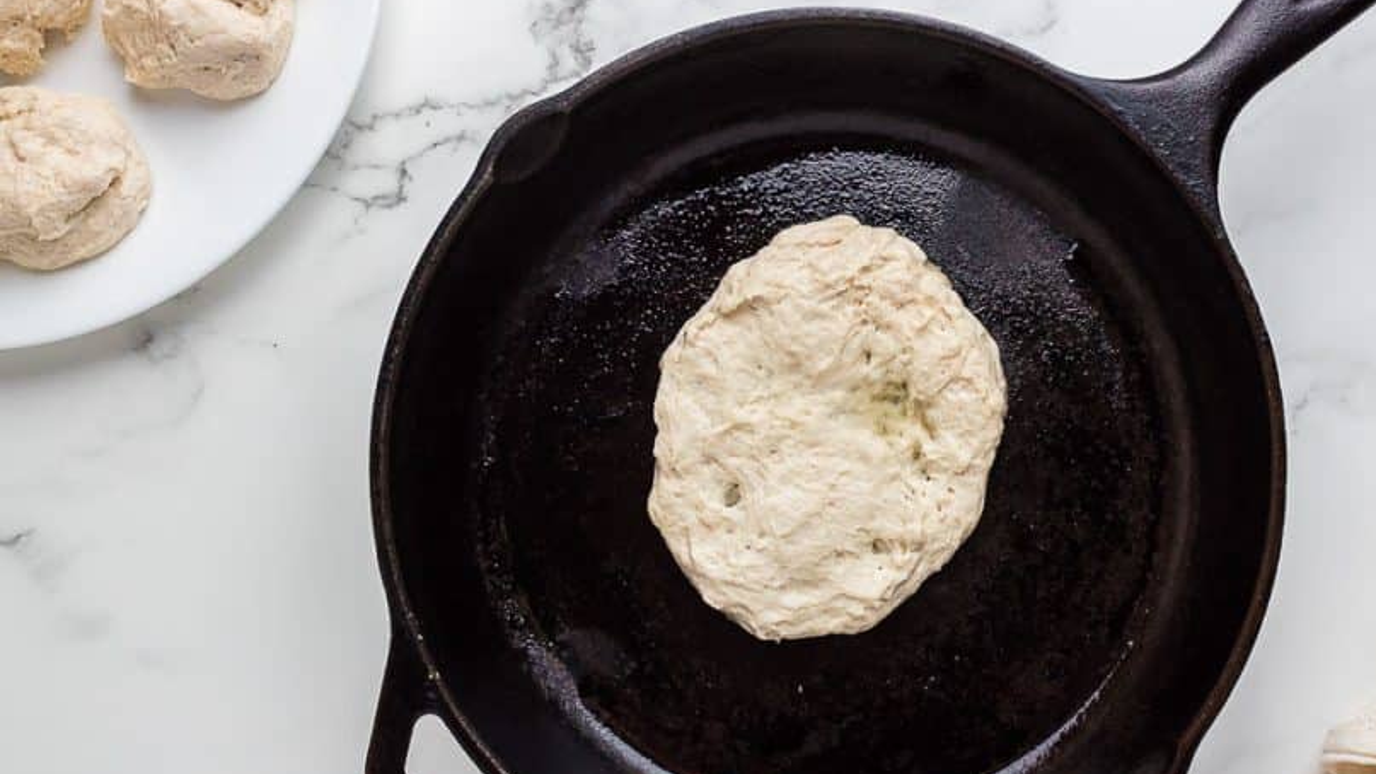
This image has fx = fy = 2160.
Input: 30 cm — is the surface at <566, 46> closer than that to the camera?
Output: No.
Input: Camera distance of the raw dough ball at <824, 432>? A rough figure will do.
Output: 72 cm.
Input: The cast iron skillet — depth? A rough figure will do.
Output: 76 cm.
